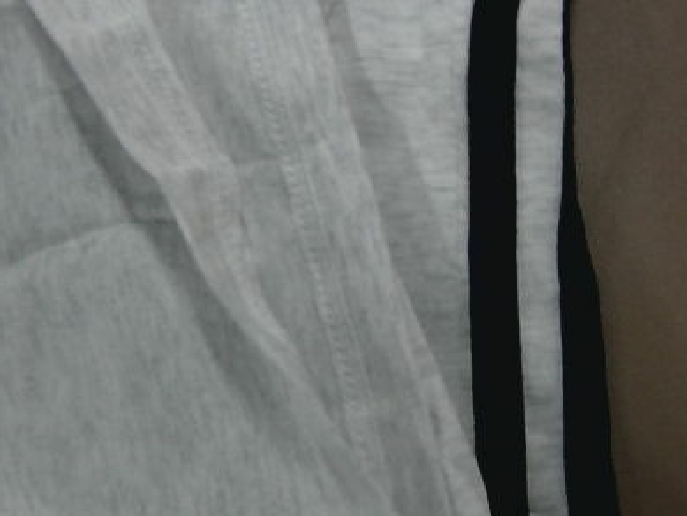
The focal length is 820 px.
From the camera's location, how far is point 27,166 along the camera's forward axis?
8.28 inches

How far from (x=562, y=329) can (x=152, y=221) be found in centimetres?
10.4

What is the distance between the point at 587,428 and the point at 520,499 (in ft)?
0.074

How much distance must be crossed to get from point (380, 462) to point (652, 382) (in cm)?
6.6

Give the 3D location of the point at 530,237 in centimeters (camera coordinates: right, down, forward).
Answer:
(4.5, -0.5, 19.6)

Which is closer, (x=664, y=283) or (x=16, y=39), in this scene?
(x=664, y=283)

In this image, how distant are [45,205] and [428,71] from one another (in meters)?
0.103

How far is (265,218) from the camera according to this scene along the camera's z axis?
203 millimetres

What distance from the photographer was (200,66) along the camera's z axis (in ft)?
0.685

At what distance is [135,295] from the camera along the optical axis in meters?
0.204

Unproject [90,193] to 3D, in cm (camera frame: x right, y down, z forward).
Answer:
(-6.4, -1.6, 20.8)

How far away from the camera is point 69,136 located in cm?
21.0

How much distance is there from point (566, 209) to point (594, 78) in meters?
0.034

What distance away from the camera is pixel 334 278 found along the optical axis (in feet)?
0.652

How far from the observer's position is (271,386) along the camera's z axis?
0.649 feet

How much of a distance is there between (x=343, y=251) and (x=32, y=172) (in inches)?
3.28

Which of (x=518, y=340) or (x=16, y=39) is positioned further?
(x=16, y=39)

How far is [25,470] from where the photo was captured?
0.202 meters

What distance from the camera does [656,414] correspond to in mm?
191

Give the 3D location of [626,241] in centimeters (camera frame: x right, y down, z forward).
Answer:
(6.7, -0.4, 19.5)
